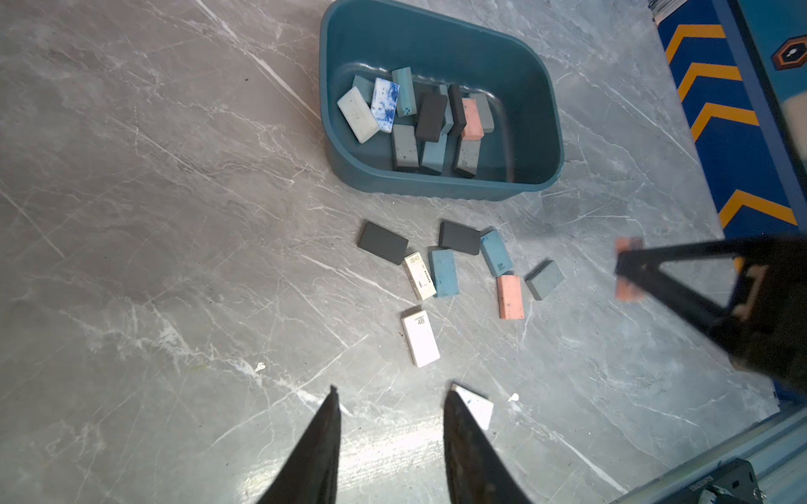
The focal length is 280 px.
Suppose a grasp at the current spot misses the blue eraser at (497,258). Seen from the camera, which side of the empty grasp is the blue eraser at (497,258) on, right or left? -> right
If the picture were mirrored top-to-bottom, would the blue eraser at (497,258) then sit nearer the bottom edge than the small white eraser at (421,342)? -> yes
